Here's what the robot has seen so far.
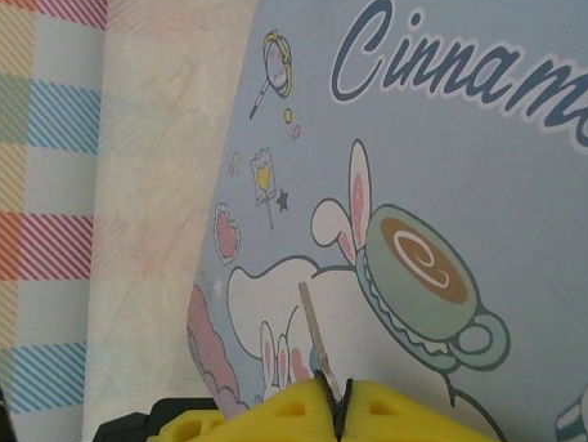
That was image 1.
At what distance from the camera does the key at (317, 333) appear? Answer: Around 4.4 in
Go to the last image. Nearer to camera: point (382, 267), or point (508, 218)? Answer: Point (508, 218)
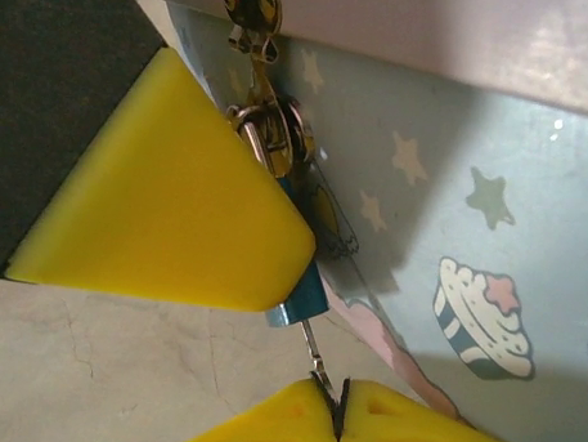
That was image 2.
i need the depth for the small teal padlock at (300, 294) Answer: Around 3.9 in
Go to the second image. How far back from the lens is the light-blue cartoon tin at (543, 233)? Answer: Around 1.8 in
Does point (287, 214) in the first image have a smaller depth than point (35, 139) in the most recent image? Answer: No
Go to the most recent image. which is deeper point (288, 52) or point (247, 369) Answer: Point (247, 369)
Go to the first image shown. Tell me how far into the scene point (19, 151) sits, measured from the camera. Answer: Around 26.6 in
